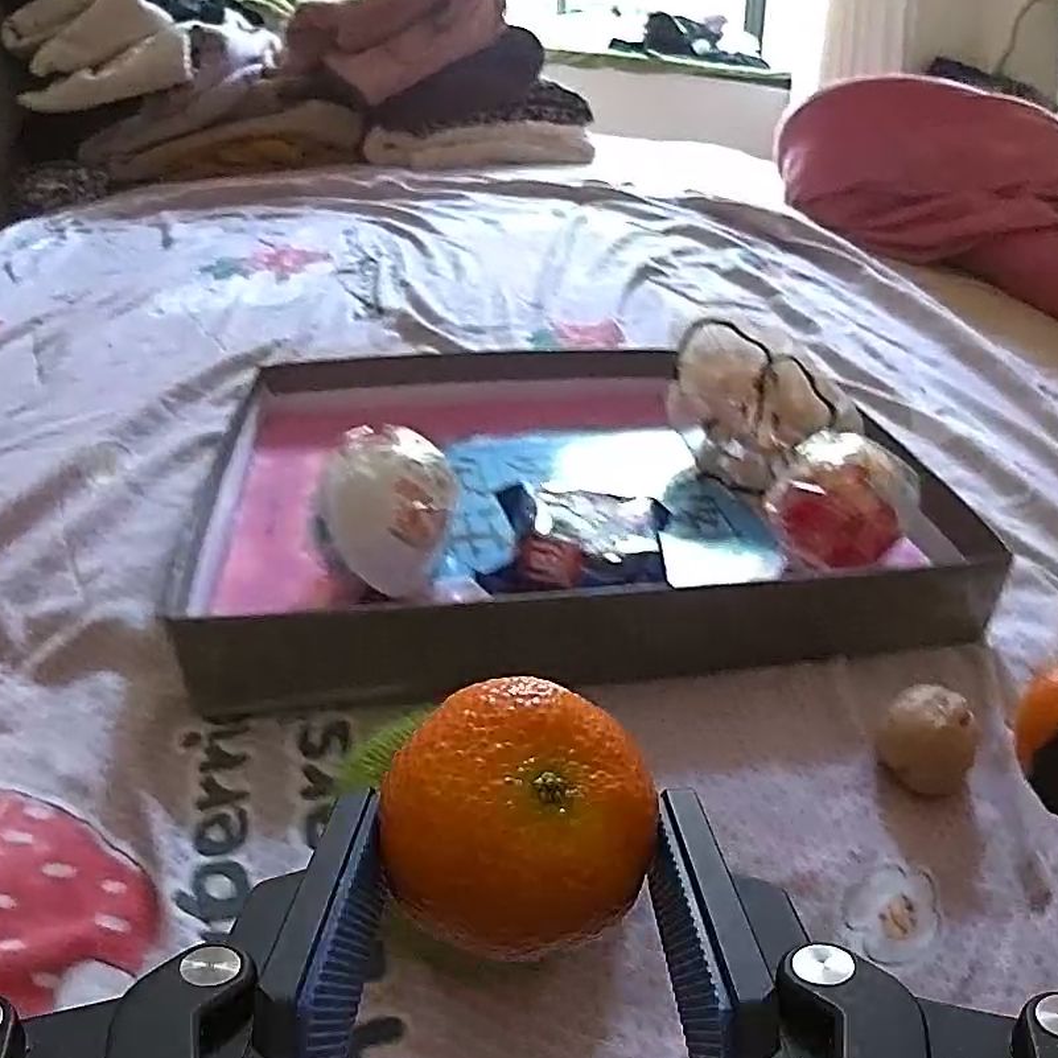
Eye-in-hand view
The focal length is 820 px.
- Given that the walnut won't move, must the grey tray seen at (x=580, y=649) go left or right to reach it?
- right
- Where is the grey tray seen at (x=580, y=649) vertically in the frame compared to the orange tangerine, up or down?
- up
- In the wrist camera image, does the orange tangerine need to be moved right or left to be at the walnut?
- right
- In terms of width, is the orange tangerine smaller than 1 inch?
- no
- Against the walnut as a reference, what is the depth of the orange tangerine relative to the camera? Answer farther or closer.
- closer
